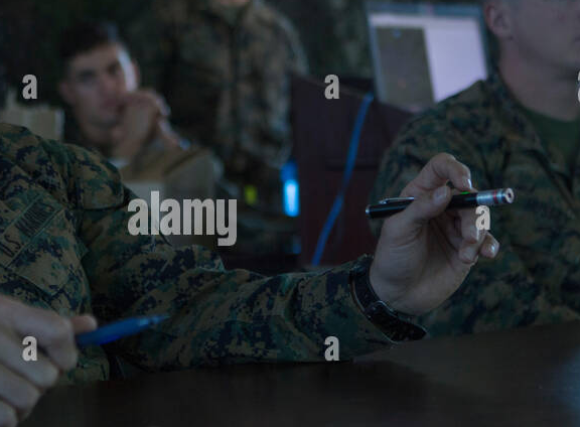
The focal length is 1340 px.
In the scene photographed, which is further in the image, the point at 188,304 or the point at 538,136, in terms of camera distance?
the point at 538,136

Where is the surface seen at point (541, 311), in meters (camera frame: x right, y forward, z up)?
(0.38, 2.08, -0.15)

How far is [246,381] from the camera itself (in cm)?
131

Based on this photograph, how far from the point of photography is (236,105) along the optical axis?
479 centimetres

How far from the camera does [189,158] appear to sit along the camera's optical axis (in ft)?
10.7

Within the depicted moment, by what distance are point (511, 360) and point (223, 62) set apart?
342 cm

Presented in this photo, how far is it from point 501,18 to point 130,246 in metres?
1.15

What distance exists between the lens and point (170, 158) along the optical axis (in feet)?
11.1

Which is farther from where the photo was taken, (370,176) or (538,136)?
(370,176)

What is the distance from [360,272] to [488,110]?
0.96 meters

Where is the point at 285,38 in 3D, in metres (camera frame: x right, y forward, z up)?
(-0.02, 4.89, 0.63)

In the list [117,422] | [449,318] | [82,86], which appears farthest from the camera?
[82,86]

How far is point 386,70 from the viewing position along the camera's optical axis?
3.14 meters

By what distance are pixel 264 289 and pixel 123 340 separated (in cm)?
19

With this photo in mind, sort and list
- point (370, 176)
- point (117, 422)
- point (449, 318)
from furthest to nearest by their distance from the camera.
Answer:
point (370, 176)
point (449, 318)
point (117, 422)

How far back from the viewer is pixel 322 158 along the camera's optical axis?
3.08 m

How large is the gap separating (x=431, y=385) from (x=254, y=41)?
3.59 meters

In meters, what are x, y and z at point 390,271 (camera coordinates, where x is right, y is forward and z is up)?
(0.10, 1.39, -0.06)

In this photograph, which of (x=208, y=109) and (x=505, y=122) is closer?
(x=505, y=122)

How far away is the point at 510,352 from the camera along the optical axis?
1462 millimetres

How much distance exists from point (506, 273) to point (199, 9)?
2.81m

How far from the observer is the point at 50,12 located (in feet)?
19.2

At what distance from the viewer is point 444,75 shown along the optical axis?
10.7 ft
